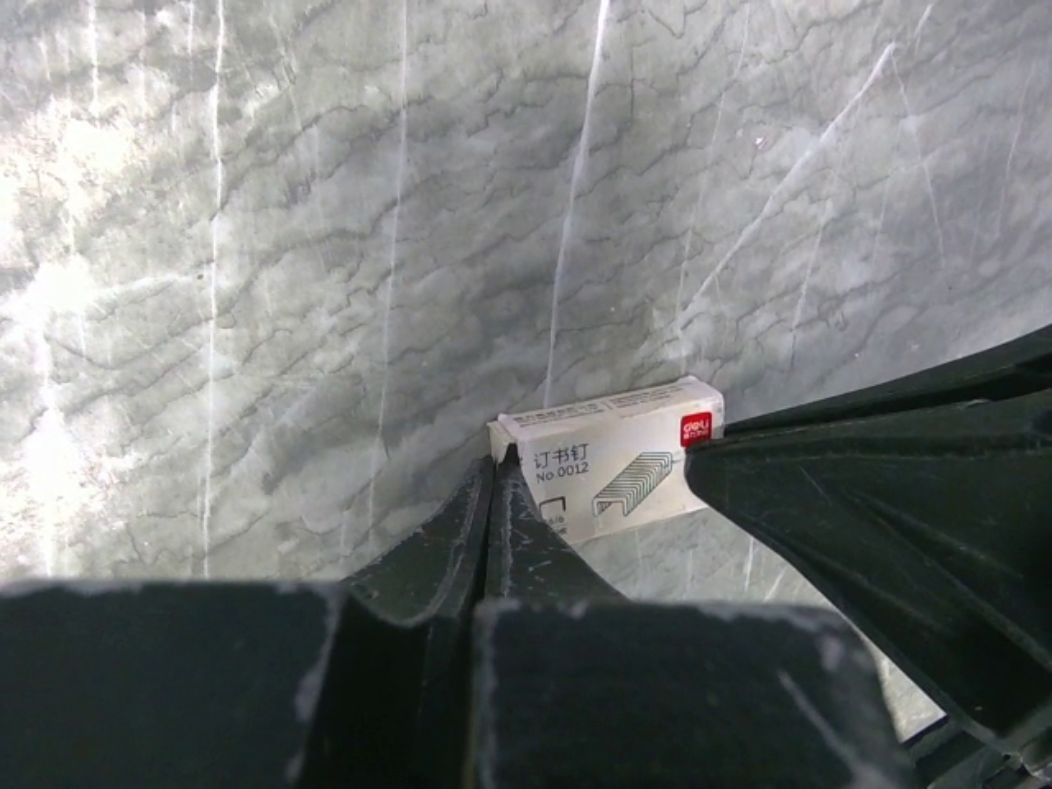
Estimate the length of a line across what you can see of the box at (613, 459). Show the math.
Real span ≈ 3.3 cm
Edges: (601, 397), (628, 528)
Span in pixels = √((628 − 601)² + (528 − 397)²) = 134 px
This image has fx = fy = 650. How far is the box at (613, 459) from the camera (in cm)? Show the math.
Depth = focal length × real span ÷ span in pixels = 650 × 3.3 ÷ 134 = 16.0 cm
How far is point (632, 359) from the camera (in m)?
0.17
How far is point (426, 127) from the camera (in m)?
0.13
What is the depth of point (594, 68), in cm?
14.0
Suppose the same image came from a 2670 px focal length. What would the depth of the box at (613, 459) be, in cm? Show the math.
Depth = focal length × real span ÷ span in pixels = 2670 × 3.3 ÷ 134 = 65.8 cm
